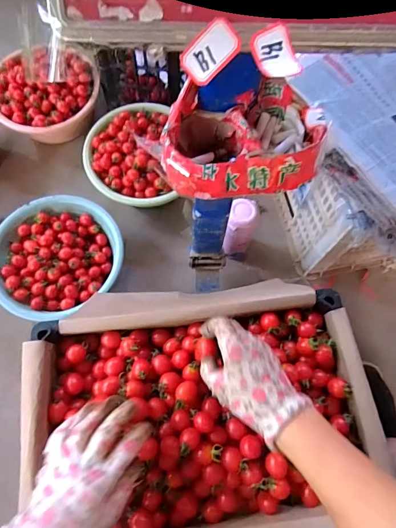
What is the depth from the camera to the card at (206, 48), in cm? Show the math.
Edge pixels: (233, 28), (187, 76)
Physical size across the line of sight ≈ 4.2 cm
Size in the image = √((233 - 187)² + (76 - 28)²) = 66 px
Focal length ≈ 350 px
Distance from the camera = focal length × physical size / size in the image = 350 × 4.2 / 66 = 22.3 cm
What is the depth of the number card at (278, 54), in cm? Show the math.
Edge pixels: (267, 26), (287, 78)
Physical size across the line of sight ≈ 3.6 cm
Size in the image = √((287 - 267)² + (78 - 26)²) = 56 px
Distance from the camera = focal length × physical size / size in the image = 350 × 3.6 / 56 = 22.5 cm
